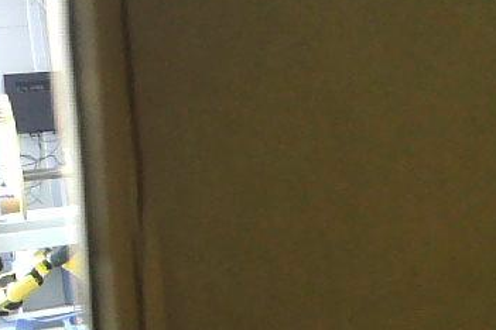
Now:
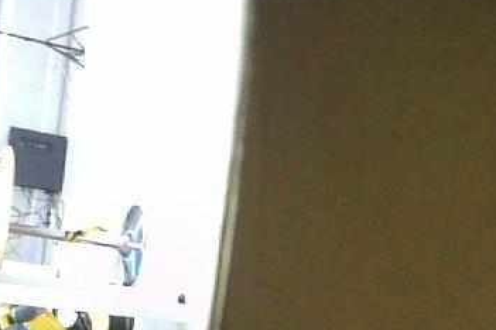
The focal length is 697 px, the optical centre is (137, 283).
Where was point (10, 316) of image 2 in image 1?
[46, 262]
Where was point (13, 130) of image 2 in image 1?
[6, 78]
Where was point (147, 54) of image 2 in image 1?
out of view
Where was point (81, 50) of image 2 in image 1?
out of view
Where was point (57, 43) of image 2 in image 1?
out of view
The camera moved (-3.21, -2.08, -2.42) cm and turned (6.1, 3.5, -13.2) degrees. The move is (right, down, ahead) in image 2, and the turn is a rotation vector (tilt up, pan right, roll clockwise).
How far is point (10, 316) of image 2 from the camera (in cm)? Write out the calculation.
Match in image 1: (46, 262)
Lens distortion: small
Corrected for the turn = (46, 262) rotated by (-6.1, -3.5, 13.2) degrees = (1, 310)
Shift in x = 1 - 10 = -9 px, too small to triangulate
Depth by eye: about 331.1 cm
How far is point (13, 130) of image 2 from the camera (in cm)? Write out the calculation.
Match in image 1: (6, 78)
Lens distortion: small
Corrected for the turn = (6, 78) rotated by (-6.1, -3.5, 13.2) degrees = (7, 125)
Shift in x = 7 - 13 = -6 px, too small to triangulate
Depth by eye: about 543.2 cm
